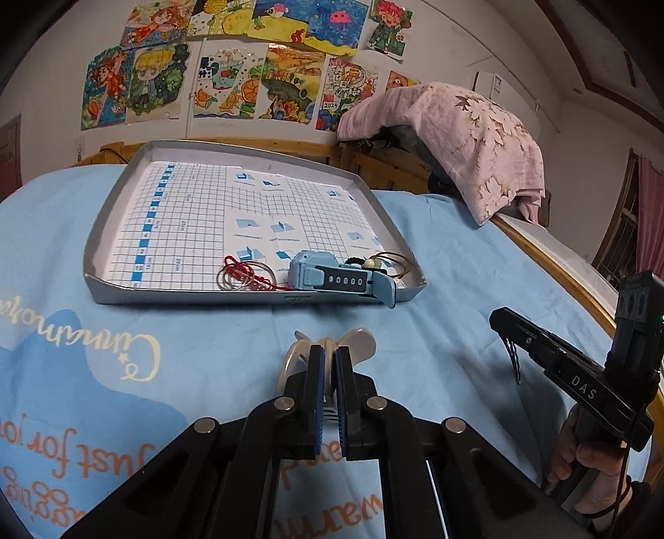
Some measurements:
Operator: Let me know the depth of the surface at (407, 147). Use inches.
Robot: 27.9 inches.
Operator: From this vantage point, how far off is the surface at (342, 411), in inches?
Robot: 2.9 inches.
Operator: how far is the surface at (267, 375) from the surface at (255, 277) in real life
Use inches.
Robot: 3.8 inches.
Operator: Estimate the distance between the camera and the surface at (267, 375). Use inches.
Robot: 6.6 inches.
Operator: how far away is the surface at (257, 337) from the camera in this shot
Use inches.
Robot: 7.5 inches.
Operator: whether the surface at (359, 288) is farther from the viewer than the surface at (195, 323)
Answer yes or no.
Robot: Yes.
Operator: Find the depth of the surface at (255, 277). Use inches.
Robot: 9.1 inches.
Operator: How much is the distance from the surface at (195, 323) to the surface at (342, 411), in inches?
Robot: 5.9 inches.
